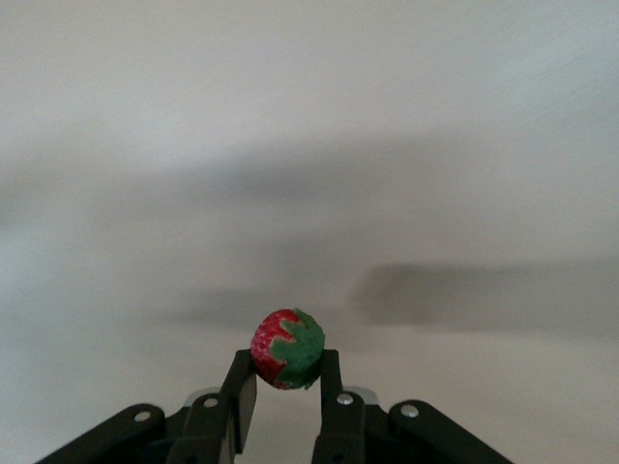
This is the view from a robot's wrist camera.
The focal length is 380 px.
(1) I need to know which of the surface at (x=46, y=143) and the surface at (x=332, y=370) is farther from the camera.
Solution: the surface at (x=46, y=143)
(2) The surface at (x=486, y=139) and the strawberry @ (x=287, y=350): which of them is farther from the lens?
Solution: the surface at (x=486, y=139)
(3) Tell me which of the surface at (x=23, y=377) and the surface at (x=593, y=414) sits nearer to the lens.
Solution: the surface at (x=593, y=414)
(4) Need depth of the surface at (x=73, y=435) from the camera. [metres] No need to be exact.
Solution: 0.34 m
